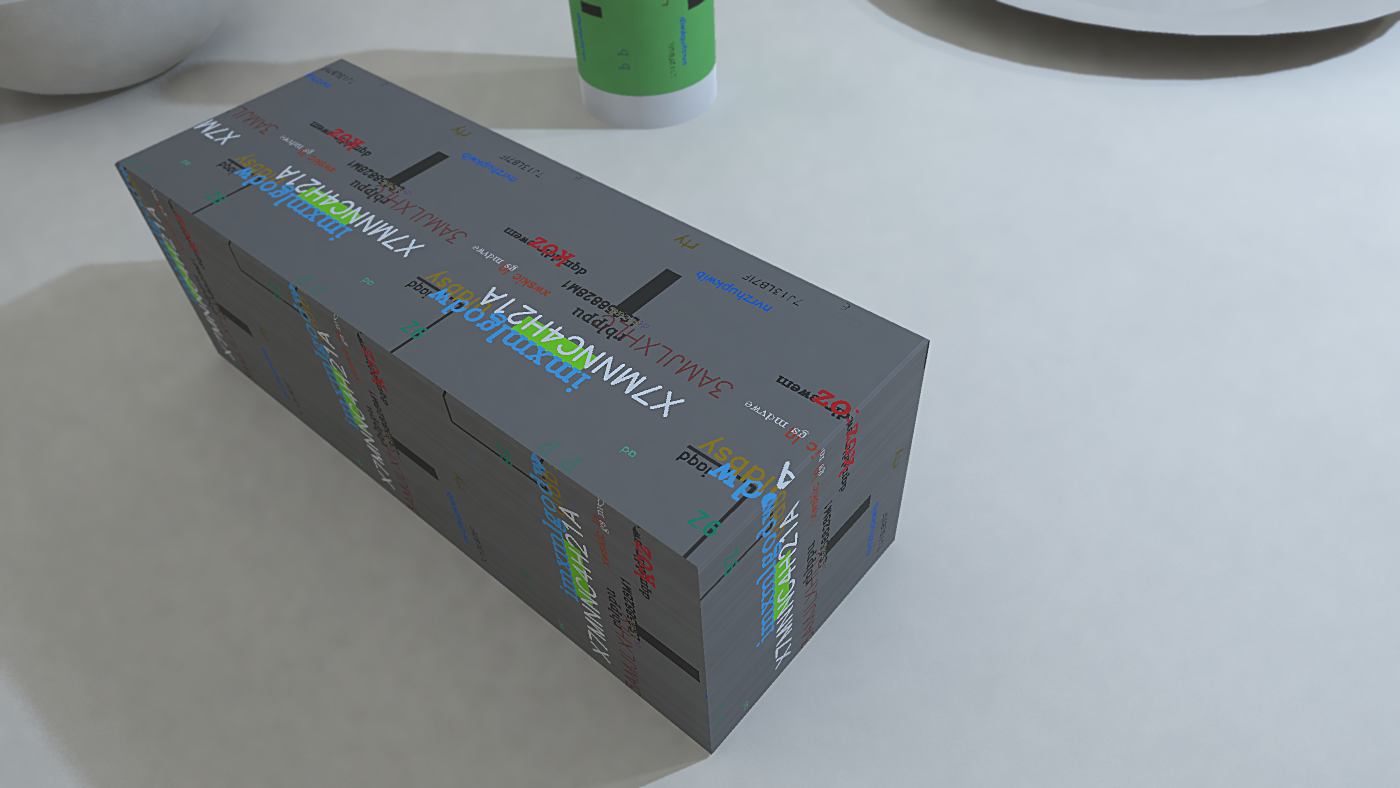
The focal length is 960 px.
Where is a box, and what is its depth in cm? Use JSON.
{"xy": [550, 375], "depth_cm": 19.5}
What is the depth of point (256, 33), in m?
0.476
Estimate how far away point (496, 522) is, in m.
0.218
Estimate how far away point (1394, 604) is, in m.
0.232
